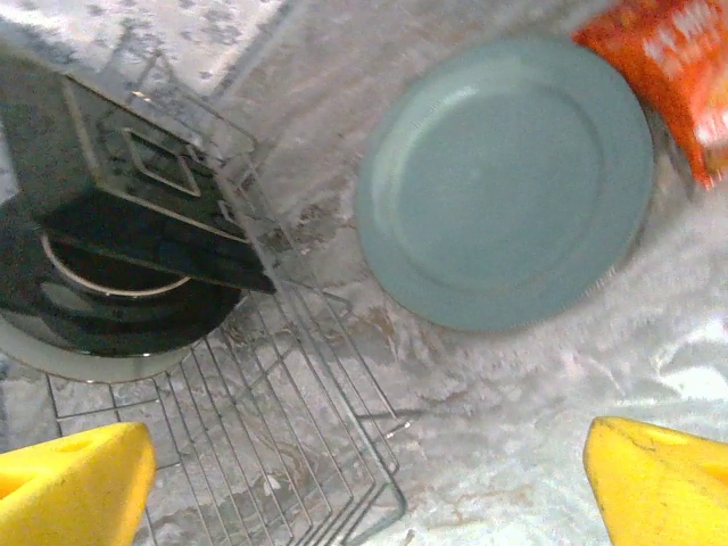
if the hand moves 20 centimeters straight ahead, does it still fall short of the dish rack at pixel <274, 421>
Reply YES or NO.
YES.
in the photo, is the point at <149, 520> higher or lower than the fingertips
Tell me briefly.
In the photo, the point at <149, 520> appears lower than the fingertips.
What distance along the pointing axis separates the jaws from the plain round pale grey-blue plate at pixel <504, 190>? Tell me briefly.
The plain round pale grey-blue plate at pixel <504, 190>: 26.6 centimeters.
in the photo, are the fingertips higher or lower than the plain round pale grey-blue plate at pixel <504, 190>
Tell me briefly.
In the photo, the fingertips appear lower than the plain round pale grey-blue plate at pixel <504, 190>.
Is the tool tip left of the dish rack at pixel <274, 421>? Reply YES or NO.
NO.
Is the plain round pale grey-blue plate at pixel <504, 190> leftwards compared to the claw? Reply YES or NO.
NO.
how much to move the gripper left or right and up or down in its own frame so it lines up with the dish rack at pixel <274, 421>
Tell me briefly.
Move 9.0 centimeters left and 24.7 centimeters down.
